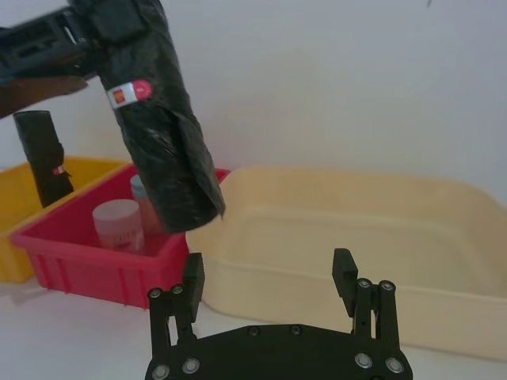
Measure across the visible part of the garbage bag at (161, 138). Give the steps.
True size ≈ 10.5 cm
Edge pixels: (129, 38), (191, 229)
Size in pixels = √((191 − 129)² + (229 − 38)²) = 201 px
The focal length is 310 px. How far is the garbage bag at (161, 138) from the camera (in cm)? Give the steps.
Distance from the camera = focal length × true size / size in pixels = 310 × 10.5 / 201 = 16.2 cm
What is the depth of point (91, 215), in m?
0.42
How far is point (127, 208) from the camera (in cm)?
34.9
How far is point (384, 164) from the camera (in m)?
0.50
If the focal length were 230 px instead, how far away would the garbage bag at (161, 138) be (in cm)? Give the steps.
Distance from the camera = focal length × true size / size in pixels = 230 × 10.5 / 201 = 12.0 cm
